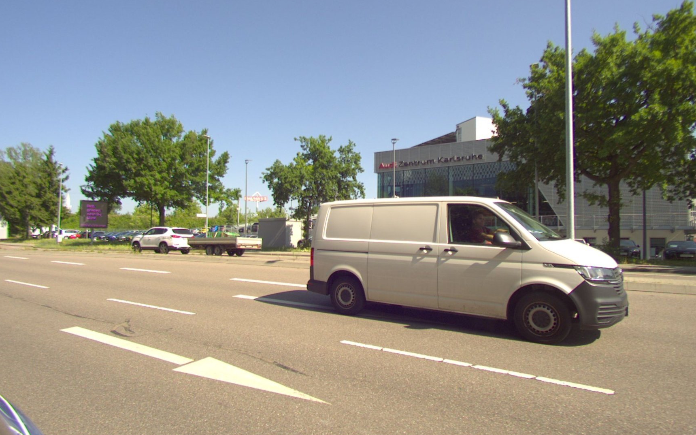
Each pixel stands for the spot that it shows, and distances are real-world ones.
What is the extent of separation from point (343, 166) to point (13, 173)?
58781 mm

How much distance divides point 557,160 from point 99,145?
125 feet

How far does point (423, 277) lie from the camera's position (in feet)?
19.5

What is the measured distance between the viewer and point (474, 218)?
7.27m

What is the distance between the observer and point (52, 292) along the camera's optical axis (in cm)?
937

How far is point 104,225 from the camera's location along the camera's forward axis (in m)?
41.1

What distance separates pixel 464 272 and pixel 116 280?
34.8 ft

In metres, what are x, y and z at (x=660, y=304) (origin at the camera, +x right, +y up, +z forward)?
(5.58, -1.51, 7.29)

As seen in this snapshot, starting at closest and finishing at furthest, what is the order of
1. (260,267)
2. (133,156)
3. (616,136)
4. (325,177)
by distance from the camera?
(260,267) < (616,136) < (325,177) < (133,156)

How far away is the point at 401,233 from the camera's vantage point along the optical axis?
631 centimetres

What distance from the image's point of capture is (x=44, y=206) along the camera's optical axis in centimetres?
5716

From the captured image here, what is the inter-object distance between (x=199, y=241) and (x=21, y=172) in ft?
185

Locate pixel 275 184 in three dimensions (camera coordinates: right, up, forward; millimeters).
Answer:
(-5572, 2482, 31309)

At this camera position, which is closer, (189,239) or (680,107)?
(680,107)

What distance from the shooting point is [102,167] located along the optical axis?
3743 cm

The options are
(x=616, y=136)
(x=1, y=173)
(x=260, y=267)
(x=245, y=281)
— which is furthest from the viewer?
(x=1, y=173)

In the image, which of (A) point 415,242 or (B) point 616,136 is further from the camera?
(B) point 616,136

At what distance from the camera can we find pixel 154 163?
39.2 metres

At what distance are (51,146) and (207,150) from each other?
33.2m

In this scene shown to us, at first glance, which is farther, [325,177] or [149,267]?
[325,177]

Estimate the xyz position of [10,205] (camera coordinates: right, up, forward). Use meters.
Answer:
(-50.77, 1.68, 59.85)

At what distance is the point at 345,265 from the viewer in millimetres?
6720

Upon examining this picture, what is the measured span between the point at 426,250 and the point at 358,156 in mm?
26877
